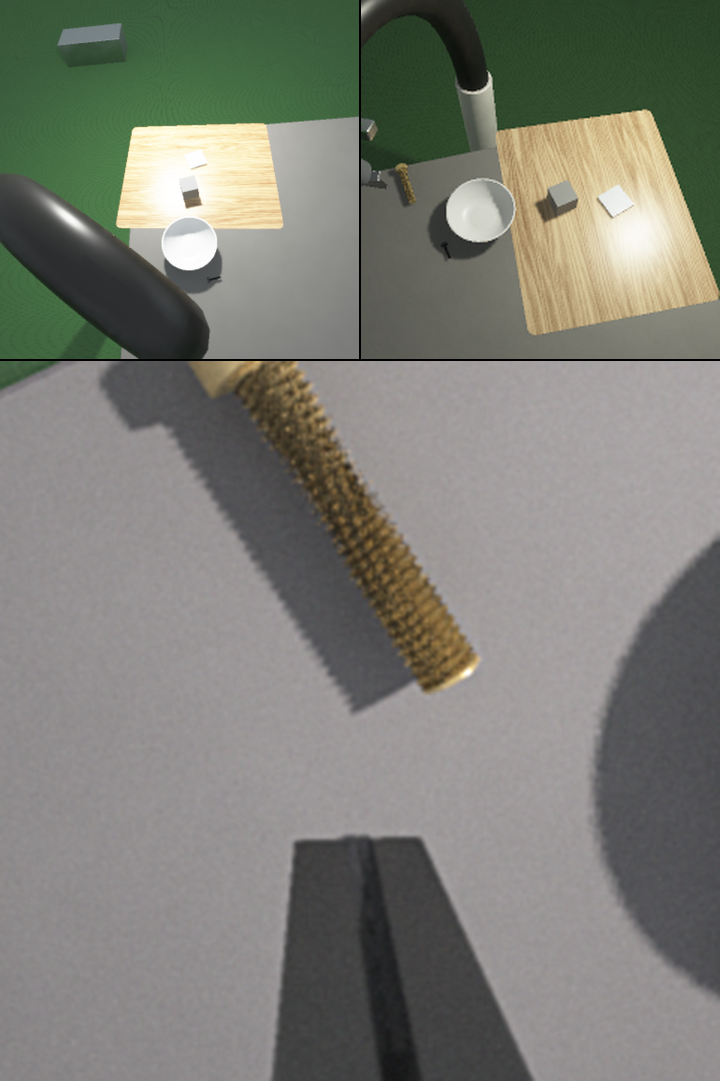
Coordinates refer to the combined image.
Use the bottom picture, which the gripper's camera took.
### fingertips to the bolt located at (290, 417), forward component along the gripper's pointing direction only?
9.8 centimetres

